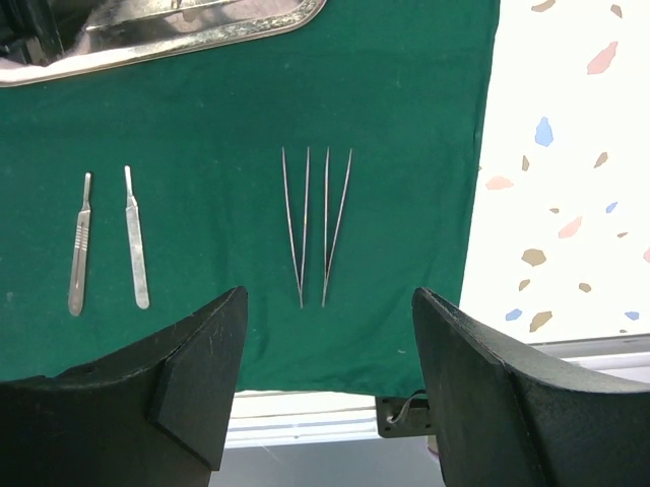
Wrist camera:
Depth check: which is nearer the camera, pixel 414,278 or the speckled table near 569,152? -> That's the speckled table near 569,152.
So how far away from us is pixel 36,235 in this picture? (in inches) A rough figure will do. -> Roughly 12 in.
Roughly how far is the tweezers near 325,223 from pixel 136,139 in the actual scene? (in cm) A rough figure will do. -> About 14 cm, straight-line.
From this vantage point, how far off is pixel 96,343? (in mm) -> About 358 mm from the camera.
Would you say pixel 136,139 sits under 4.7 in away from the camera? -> no
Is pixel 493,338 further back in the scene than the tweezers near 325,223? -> no
